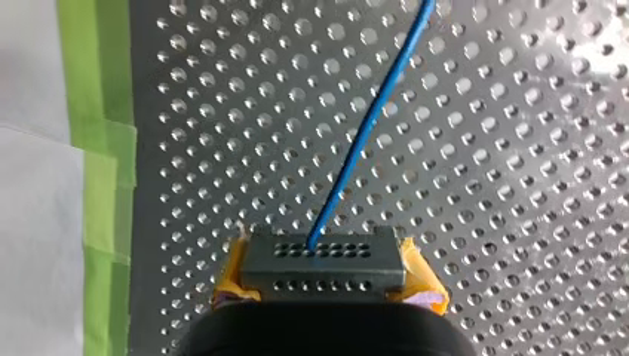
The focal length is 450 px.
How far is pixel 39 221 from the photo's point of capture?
0.36m

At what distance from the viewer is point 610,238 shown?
11.16 inches

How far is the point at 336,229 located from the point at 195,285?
4.94 inches

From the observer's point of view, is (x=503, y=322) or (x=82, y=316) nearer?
(x=503, y=322)

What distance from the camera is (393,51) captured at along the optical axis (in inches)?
10.50

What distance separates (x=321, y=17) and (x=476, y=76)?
99 mm

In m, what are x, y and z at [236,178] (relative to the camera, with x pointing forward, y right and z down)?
(0.314, -0.056, -0.008)

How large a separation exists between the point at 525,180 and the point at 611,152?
0.05 m

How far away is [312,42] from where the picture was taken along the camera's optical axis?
0.896ft

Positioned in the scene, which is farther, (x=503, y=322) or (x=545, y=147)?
(x=503, y=322)

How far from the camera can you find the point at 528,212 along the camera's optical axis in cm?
28.7

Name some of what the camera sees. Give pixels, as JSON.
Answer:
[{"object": "connector", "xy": [324, 263]}]

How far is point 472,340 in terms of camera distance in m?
0.33

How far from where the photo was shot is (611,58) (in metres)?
0.25

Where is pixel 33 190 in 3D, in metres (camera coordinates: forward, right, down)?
(0.351, -0.222, 0.000)

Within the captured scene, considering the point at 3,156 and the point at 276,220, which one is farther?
the point at 3,156

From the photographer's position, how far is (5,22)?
30.5cm

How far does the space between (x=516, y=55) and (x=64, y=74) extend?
29.3cm
